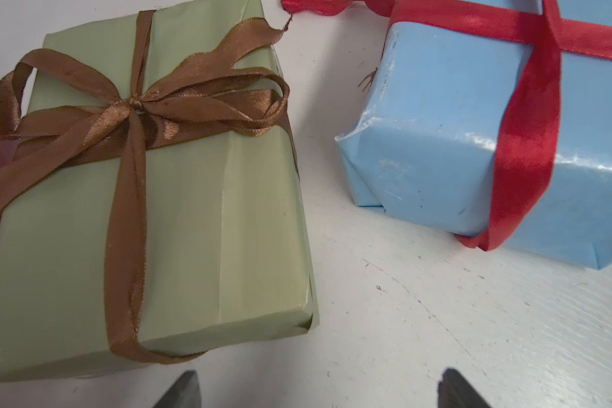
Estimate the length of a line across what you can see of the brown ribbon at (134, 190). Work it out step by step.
Real size: about 16.4 cm
Opposite edges: (123, 357), (146, 11)
Size in pixels = sqrt((146 - 123)^2 + (357 - 11)^2) = 347 px
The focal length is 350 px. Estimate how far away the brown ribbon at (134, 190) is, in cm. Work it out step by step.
Distance from the camera = focal length * real size / size in pixels = 350 * 16.4 / 347 = 16.5 cm
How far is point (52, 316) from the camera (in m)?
0.133
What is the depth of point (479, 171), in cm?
14.3
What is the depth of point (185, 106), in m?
0.157
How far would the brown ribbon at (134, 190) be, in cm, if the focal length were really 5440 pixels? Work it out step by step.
Distance from the camera = focal length * real size / size in pixels = 5440 * 16.4 / 347 = 257.1 cm
